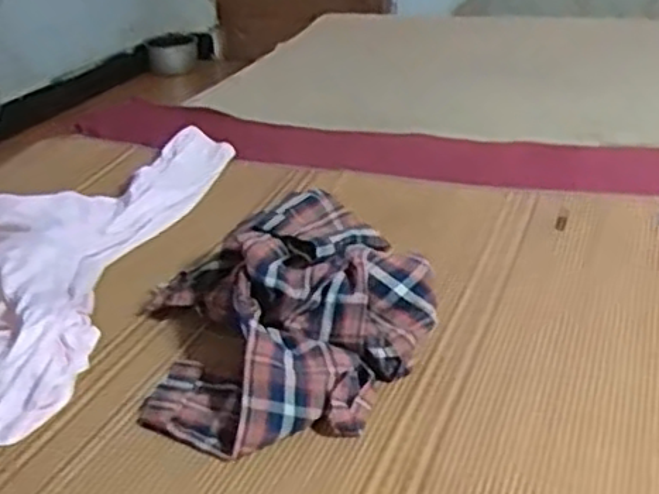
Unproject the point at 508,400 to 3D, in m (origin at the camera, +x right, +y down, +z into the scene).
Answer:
(0.177, 0.151, 0.832)

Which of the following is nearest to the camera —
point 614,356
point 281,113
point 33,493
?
point 33,493

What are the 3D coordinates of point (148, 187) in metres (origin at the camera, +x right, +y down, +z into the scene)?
(-0.282, -0.094, 1.290)

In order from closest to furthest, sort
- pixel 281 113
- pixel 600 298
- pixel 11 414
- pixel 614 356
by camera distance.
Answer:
pixel 11 414
pixel 614 356
pixel 600 298
pixel 281 113

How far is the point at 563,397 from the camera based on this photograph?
835mm

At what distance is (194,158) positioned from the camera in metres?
1.357

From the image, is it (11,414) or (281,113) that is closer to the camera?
(11,414)

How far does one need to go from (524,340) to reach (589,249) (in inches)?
8.99

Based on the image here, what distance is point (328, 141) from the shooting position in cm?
153.8

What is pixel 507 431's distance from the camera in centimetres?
78.8

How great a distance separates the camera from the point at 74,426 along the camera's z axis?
799mm

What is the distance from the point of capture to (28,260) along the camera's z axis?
1044 millimetres

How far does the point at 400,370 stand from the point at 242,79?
1.284m

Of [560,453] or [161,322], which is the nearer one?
[560,453]

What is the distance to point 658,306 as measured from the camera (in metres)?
0.992

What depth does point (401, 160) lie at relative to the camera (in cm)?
149.9

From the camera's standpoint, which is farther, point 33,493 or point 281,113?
point 281,113

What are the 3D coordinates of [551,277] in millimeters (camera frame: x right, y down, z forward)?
(275, 38, 1051)

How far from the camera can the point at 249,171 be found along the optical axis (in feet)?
4.336

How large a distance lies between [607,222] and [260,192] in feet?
1.645

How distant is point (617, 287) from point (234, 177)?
58.9 centimetres

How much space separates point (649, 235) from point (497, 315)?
26.3 centimetres

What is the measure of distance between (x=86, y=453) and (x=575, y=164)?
37.93 inches
